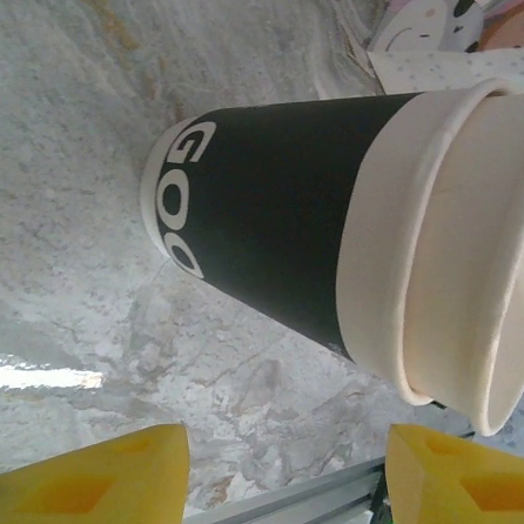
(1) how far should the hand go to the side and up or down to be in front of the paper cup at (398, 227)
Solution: Needs 2.2 centimetres to the right and 4.1 centimetres up to point at the paper cup at (398, 227).
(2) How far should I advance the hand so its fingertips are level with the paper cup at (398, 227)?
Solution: 1.8 centimetres from the fingertips.
